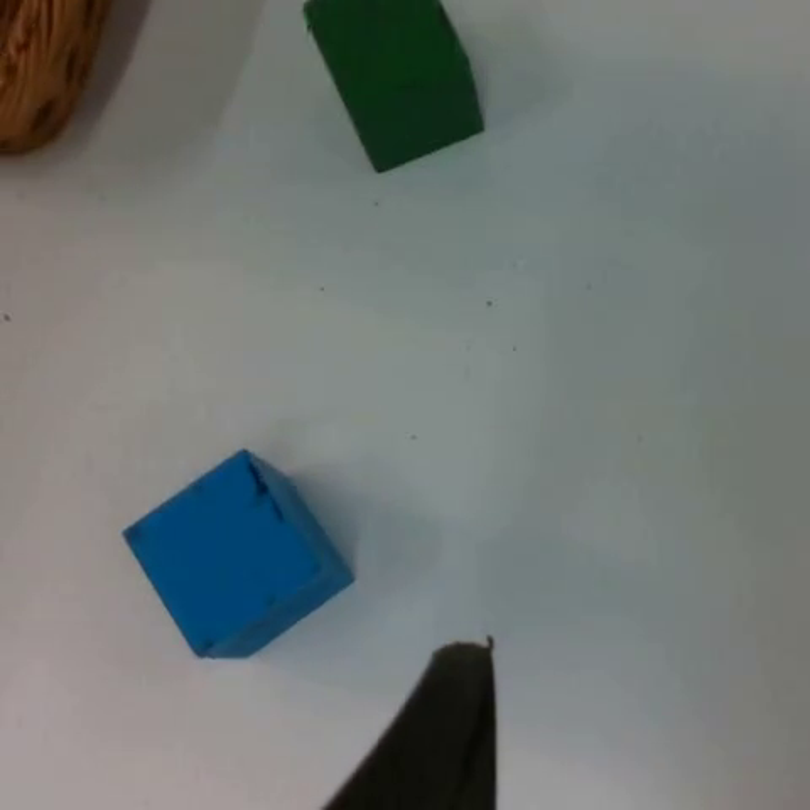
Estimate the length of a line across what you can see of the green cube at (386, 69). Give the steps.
Real size ~ 4.8 cm
Edge pixels: (339, 92), (458, 36)
Size in pixels = sqrt((458 - 339)**2 + (92 - 36)**2) = 132 px
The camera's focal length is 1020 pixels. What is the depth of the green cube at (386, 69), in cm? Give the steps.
Depth = focal length * real size / size in pixels = 1020 * 4.8 / 132 = 37.1 cm
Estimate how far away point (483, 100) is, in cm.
43.2
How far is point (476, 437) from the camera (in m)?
0.396
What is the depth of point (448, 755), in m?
0.090
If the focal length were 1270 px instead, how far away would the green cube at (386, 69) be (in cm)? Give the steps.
Depth = focal length * real size / size in pixels = 1270 * 4.8 / 132 = 46.2 cm
